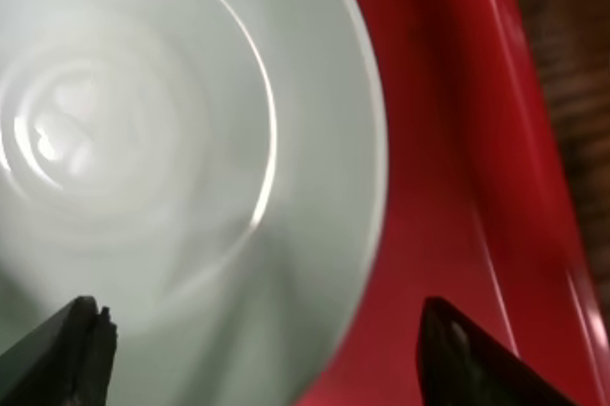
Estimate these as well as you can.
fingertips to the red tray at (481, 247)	6.3 centimetres
